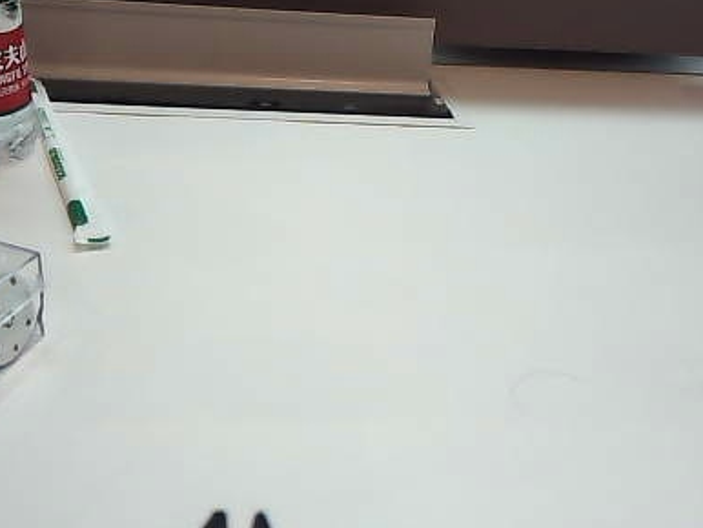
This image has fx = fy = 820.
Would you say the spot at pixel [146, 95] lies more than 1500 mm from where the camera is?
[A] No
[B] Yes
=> A
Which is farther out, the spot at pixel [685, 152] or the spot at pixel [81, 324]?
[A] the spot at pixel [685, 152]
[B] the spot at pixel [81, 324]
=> A
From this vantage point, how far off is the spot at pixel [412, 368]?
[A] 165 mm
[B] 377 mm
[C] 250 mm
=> B
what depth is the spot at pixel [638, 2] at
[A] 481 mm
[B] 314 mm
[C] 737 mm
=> C
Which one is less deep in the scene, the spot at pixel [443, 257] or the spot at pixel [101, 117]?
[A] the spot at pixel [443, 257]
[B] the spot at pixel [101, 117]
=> A
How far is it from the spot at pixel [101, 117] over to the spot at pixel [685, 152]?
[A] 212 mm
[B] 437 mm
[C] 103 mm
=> B
